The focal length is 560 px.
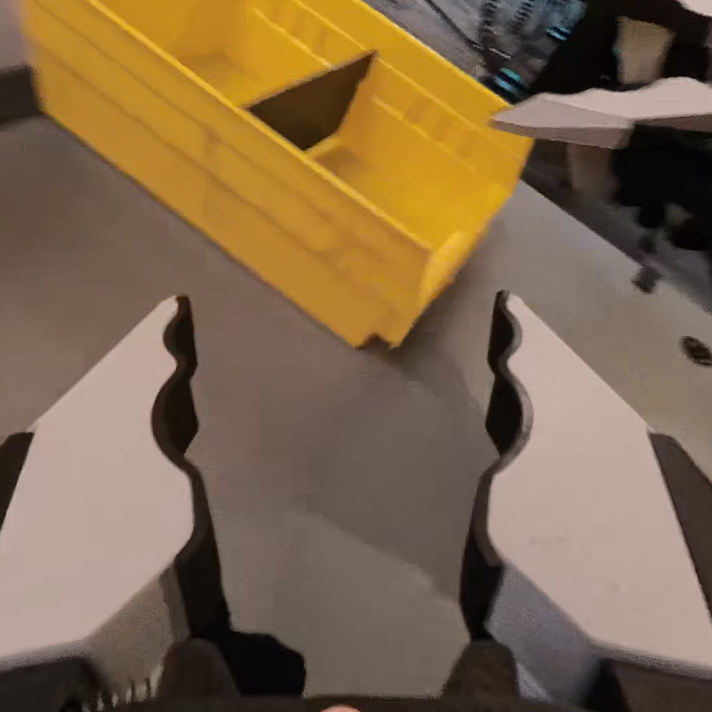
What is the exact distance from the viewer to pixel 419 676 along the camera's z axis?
26.1 centimetres

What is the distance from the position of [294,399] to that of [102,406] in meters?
0.23

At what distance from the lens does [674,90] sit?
0.27 m

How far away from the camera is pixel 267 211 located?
1.039 ft

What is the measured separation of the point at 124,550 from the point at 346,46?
0.47 metres

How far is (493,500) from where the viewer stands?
7.8 cm

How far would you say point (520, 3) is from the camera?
342.7 cm

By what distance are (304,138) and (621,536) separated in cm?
41.7

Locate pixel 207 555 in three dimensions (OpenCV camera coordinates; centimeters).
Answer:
(-2.0, 2.7, 7.4)

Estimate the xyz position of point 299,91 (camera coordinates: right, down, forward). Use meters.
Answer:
(-0.038, -0.175, 0.370)

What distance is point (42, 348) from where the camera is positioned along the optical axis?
27.9cm

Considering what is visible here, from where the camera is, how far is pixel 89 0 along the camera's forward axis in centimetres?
28.7

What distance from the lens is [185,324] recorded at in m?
0.12

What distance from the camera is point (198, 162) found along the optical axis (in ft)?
1.07

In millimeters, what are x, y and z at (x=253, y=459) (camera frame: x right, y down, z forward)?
(-54, 54, 290)

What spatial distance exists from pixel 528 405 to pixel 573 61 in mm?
1712

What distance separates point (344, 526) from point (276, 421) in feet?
0.22
